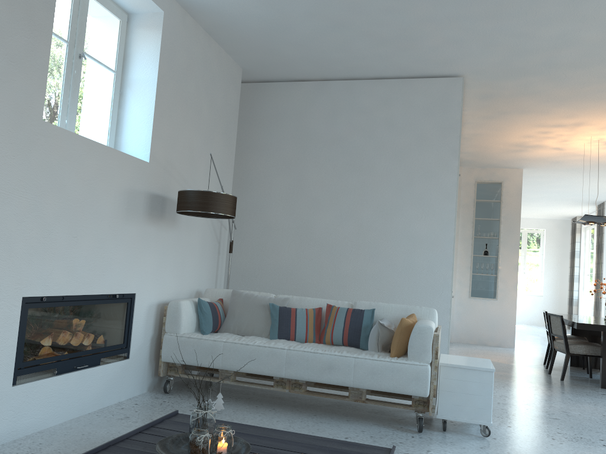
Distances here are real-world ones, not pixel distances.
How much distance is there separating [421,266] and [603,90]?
2.73 meters

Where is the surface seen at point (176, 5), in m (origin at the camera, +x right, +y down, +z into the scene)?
(-1.05, -1.90, 4.38)

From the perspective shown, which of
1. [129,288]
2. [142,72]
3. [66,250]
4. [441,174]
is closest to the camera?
[66,250]

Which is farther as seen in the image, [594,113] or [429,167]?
[594,113]

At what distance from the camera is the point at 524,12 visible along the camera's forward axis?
4.12 meters

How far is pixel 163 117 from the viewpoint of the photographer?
14.0 ft

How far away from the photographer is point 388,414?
4.13 metres

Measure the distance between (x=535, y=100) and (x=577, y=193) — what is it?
21.1 ft

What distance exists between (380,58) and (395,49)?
0.25m

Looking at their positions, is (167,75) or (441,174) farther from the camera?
(441,174)

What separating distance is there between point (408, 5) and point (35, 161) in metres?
2.98

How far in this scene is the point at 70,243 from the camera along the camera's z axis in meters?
3.31

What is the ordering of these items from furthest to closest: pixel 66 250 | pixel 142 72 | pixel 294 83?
pixel 294 83, pixel 142 72, pixel 66 250

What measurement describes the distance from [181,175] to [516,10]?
9.98 feet

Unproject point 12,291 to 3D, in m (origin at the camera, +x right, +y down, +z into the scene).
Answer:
(-1.60, 0.32, 2.90)

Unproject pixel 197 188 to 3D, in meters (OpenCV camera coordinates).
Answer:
(-0.99, -0.42, 4.90)

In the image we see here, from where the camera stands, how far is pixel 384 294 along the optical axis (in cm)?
546

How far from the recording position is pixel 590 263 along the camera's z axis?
14.1 m

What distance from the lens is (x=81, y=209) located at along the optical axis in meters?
3.40

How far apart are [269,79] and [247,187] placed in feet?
4.13

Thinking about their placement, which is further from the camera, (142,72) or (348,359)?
(142,72)

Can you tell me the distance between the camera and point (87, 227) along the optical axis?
11.3 feet

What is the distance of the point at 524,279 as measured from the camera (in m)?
16.1
